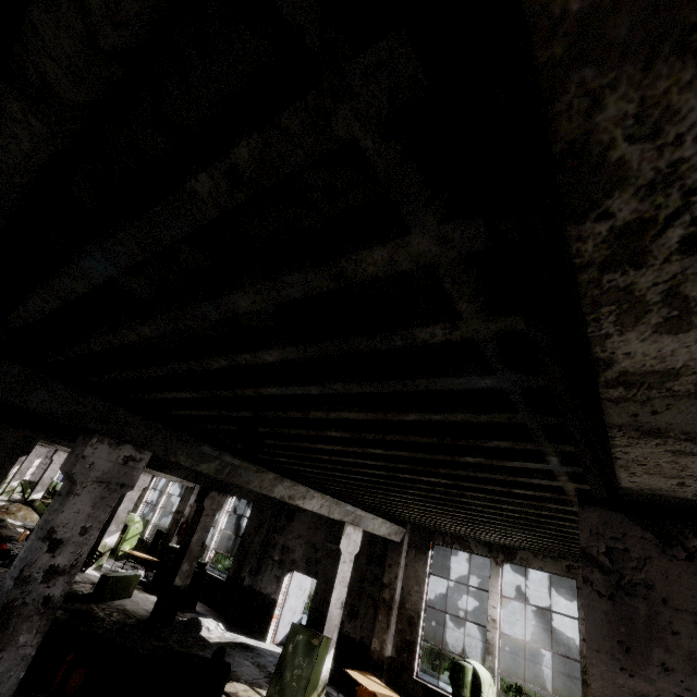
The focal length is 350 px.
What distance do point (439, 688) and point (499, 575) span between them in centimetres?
307

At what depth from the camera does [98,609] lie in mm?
10383

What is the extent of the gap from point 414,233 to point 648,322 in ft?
2.63

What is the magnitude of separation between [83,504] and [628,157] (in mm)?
5997

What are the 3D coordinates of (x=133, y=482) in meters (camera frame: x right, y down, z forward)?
(-3.08, 1.93, 4.99)

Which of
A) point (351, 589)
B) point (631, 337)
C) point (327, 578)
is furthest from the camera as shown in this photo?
point (351, 589)

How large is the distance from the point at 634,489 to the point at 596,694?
2.35 feet

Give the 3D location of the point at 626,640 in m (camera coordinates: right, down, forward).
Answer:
(0.92, 0.96, 1.15)

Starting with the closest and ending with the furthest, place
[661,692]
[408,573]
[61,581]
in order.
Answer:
[661,692] → [61,581] → [408,573]

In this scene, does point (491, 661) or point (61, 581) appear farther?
point (491, 661)

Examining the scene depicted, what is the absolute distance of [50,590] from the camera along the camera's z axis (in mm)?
4180

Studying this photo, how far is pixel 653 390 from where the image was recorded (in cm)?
69

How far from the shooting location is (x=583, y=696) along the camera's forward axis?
732 cm

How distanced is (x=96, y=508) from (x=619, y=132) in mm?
6057

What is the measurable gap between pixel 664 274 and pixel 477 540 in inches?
444

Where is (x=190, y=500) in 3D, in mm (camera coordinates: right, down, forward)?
(-7985, 7656, 17562)

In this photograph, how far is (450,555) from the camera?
18.9m

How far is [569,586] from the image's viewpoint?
15.6m

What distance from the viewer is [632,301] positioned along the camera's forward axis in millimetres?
517

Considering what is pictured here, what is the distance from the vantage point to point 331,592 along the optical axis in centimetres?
800

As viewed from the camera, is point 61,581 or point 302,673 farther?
point 302,673

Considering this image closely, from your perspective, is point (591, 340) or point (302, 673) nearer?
point (591, 340)

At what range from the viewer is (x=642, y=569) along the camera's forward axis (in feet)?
3.98
